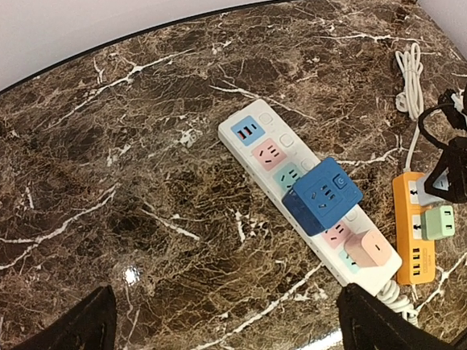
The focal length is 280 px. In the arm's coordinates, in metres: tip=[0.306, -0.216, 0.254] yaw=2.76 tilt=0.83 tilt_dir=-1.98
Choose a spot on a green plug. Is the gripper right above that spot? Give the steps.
Green plug: at (437, 221)
Spot straight below the gripper: (223, 282)
Offset right in the picture ≈ 0.266 m
Offset up in the picture ≈ 0.045 m
Picture right, in the arm's axes = (cos(yaw), sin(yaw)) = (cos(2.76), sin(2.76)) = (-0.928, 0.372)
Picture up, in the arm's axes = (-sin(yaw), cos(yaw)) = (-0.372, -0.928)
Move = offset right · picture right + offset up · picture up = 0.266 · (-0.928, 0.372) + 0.045 · (-0.372, -0.928) = (-0.264, 0.057) m
New position = tip + move = (0.306, -0.216) + (-0.264, 0.057) = (0.042, -0.159) m
Length of the move = √((-0.264)² + 0.057²) = 0.270 m
Lined up (within 0.02 m)? 0.270 ≥ 0.02, so no
